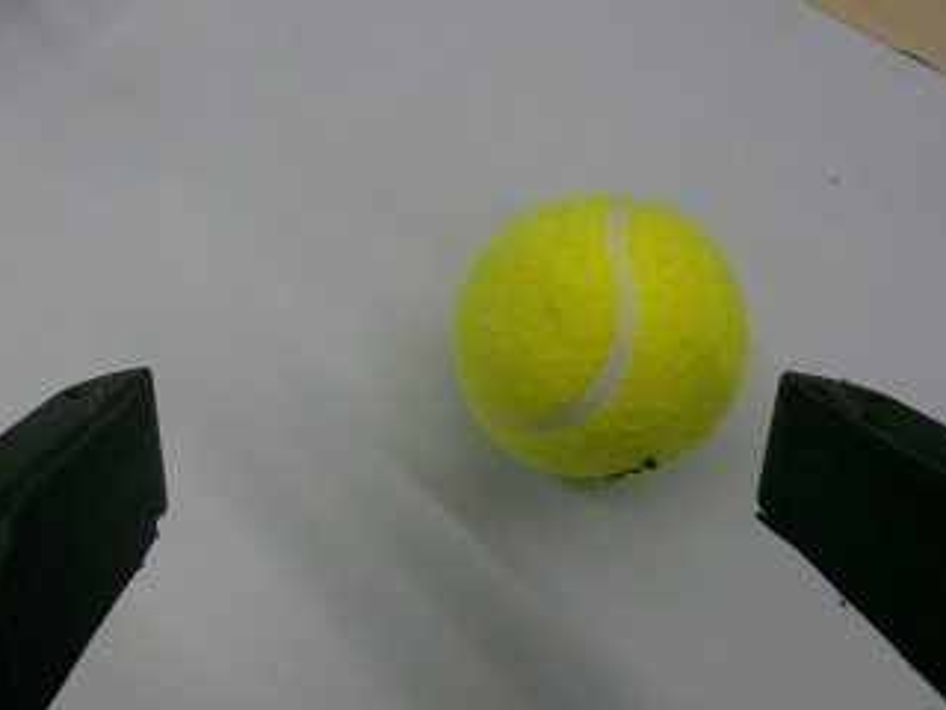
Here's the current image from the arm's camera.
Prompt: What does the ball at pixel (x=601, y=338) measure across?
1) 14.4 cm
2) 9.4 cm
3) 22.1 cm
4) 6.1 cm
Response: 4

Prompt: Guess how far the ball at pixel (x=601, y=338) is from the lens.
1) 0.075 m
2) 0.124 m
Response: 2

